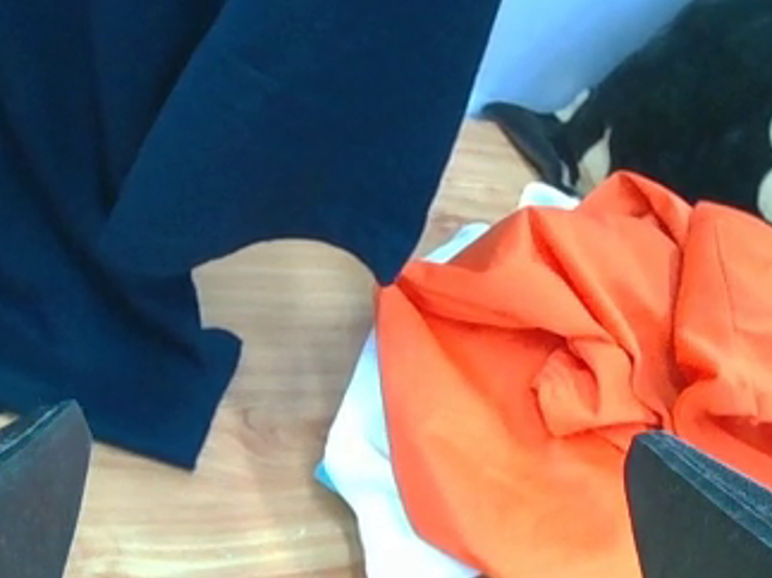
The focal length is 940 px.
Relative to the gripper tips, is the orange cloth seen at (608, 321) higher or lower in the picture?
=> In the picture, the orange cloth seen at (608, 321) appears higher than the gripper tips.
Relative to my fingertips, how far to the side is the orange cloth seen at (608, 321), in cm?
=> My estimate is 11.9 cm right.
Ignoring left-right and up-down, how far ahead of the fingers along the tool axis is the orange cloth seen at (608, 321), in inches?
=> I'd say 8.7 in.
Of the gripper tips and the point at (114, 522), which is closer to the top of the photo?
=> The gripper tips are closer to the top edge than the point at (114, 522).
